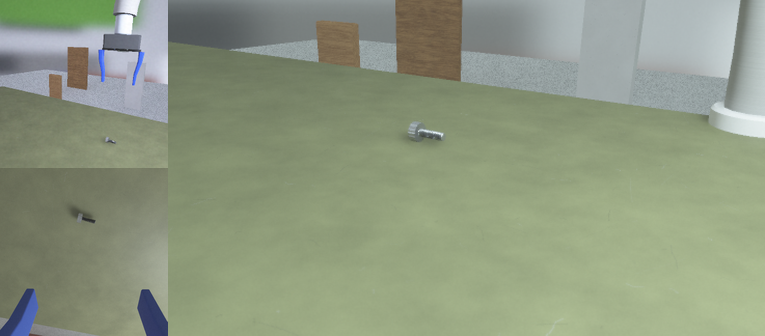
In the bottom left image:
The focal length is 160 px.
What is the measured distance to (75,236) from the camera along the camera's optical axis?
1.095 ft

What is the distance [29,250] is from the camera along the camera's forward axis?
355 millimetres

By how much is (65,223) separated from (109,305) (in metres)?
0.25

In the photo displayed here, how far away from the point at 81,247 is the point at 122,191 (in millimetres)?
139

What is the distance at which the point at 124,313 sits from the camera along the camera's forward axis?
0.44 meters

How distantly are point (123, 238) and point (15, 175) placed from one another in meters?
0.24

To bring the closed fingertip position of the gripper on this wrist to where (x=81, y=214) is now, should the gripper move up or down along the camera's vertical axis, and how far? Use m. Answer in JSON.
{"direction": "up", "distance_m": 0.109}

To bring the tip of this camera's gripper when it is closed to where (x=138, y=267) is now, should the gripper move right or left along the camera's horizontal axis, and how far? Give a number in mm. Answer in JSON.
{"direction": "right", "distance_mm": 123}

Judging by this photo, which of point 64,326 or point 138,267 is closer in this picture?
point 138,267

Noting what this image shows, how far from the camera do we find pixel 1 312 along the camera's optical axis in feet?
1.50

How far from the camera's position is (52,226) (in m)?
0.33

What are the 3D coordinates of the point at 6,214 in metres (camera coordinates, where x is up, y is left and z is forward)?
(0.074, 0.154, 0.318)

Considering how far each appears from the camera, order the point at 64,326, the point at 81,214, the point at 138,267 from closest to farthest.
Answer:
the point at 81,214, the point at 138,267, the point at 64,326

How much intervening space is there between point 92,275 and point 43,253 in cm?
12.5

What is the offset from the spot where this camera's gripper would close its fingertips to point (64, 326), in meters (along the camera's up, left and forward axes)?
(-0.184, 0.062, 0.345)

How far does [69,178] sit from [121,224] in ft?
0.43

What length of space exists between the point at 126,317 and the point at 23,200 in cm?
39.6

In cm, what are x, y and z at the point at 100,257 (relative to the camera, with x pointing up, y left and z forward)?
(-1.1, -3.7, 35.5)

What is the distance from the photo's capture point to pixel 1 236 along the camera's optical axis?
13.48 inches

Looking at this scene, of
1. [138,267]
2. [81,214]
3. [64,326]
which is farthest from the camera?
[64,326]

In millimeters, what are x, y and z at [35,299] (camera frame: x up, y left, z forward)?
(-38, 39, 128)

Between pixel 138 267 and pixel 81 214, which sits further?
pixel 138 267

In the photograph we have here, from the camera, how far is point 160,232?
1.051 ft

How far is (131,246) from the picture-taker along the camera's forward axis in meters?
0.34

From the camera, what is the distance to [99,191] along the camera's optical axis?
28.9 cm
